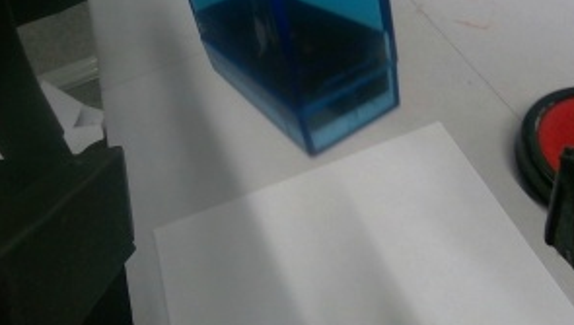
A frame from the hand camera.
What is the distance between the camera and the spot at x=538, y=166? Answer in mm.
Maybe 175 millimetres.

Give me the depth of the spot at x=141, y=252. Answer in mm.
Roughly 196 millimetres.

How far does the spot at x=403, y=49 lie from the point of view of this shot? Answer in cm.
I'd estimate 23.5 centimetres.

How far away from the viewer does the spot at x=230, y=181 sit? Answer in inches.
Maybe 8.2 inches.

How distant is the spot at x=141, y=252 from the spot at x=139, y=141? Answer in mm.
~64 millimetres

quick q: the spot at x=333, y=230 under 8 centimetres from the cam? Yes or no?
no

